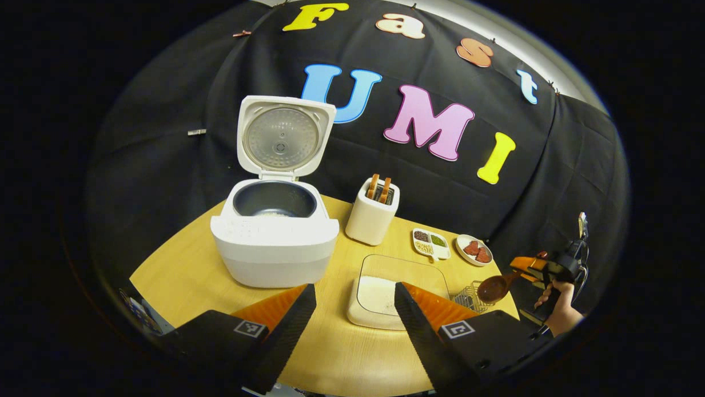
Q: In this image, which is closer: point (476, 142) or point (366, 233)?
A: point (366, 233)
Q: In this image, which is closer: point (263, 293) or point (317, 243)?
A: point (317, 243)
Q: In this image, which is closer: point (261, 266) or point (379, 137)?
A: point (261, 266)
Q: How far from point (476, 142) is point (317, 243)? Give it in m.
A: 0.819
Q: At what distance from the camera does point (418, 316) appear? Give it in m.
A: 0.085
